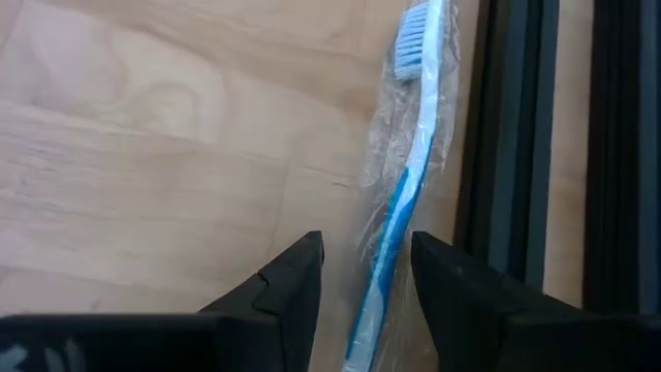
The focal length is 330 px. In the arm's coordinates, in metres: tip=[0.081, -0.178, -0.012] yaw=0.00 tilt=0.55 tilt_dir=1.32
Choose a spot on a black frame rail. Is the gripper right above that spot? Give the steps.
Black frame rail: pixel (512, 145)
Spot straight below the gripper: (364, 244)
Error right in the image ≈ 0.042 m
Error up in the image ≈ 0.029 m
Image right, in the arm's axes = (cos(yaw), sin(yaw)) = (cos(0.00), sin(0.00)) = (1.000, 0.000)
Image up, in the arm's axes = (-sin(yaw), cos(yaw)) = (0.000, 1.000)
Move = error right × image right + error up × image up = 0.042 × (1.000, 0.000) + 0.029 × (0.000, 1.000) = (0.042, 0.029) m
New position = tip + move = (0.081, -0.178) + (0.042, 0.029) = (0.123, -0.149) m
Distance to move = √(0.042² + 0.029²) = 0.051 m
Lined up (within 0.02 m)? 0.051 ≥ 0.02, so no
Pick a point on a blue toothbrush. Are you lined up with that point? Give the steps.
Blue toothbrush: pixel (406, 196)
Spot straight below the gripper: (364, 244)
Error right in the image ≈ 0.008 m
Error up in the image ≈ 0.013 m
Image right, in the arm's axes = (cos(yaw), sin(yaw)) = (cos(0.00), sin(0.00)) = (1.000, 0.000)
Image up, in the arm's axes = (-sin(yaw), cos(yaw)) = (0.000, 1.000)
Move = error right × image right + error up × image up = 0.008 × (1.000, 0.000) + 0.013 × (0.000, 1.000) = (0.008, 0.013) m
New position = tip + move = (0.081, -0.178) + (0.008, 0.013) = (0.089, -0.165) m
Distance to move = √(0.008² + 0.013²) = 0.015 m
Lined up (within 0.02 m)? 0.015 < 0.02, so yes
